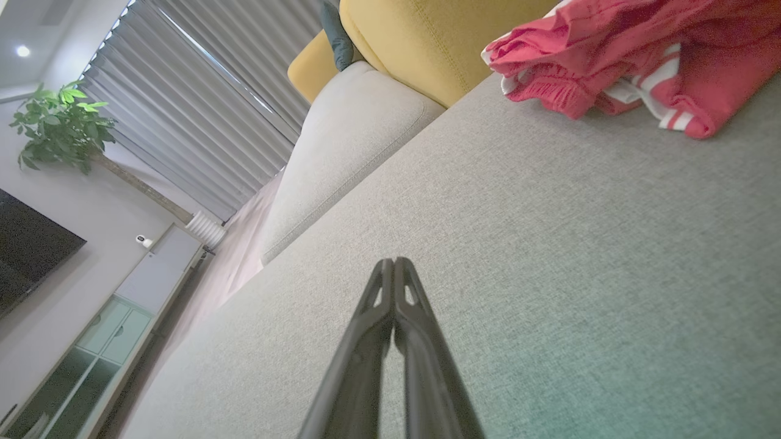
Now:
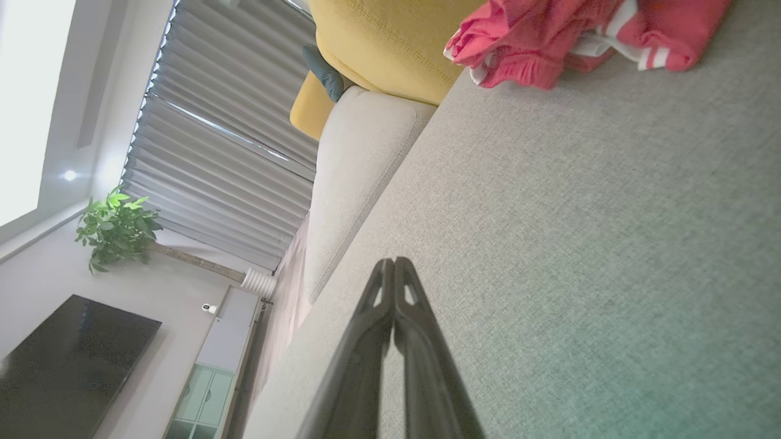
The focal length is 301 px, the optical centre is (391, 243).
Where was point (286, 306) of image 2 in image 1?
[229, 260]
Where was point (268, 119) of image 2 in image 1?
[264, 65]
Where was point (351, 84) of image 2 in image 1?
[361, 58]
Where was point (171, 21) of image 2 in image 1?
out of view
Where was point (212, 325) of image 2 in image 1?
[143, 259]
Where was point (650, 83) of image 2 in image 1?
[666, 141]
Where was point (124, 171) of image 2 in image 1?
[89, 67]
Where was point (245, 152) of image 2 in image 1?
[229, 89]
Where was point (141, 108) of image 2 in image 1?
[128, 6]
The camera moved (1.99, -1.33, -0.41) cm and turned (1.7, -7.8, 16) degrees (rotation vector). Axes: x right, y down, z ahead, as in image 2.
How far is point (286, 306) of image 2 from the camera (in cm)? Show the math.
In image 1: (229, 260)
Lens distortion: small
Corrected for the turn = (229, 260) rotated by (-1.7, 7.8, -16) degrees = (289, 304)
Shift in x = 289 - 286 = 3 px, too small to triangulate
Estimated depth: about 263.9 cm
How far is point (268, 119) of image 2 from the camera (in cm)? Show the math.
In image 1: (264, 65)
Lens distortion: small
Corrected for the turn = (264, 65) rotated by (-1.7, 7.8, -16) degrees = (272, 119)
Shift in x = 272 - 268 = 4 px, too small to triangulate
Estimated depth: about 350.5 cm
